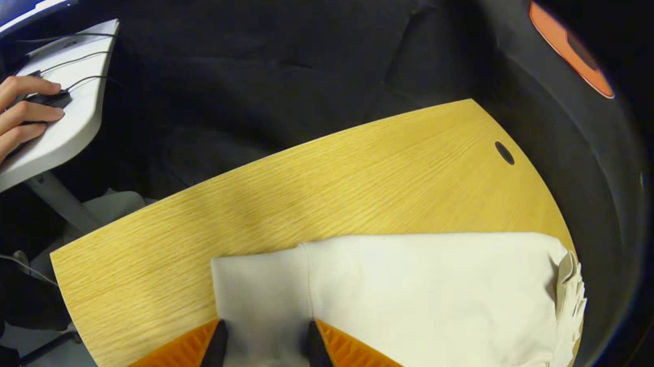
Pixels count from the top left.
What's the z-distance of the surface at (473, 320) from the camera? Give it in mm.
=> 165
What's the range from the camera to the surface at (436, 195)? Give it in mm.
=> 245
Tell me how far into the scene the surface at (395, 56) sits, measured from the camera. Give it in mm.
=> 610
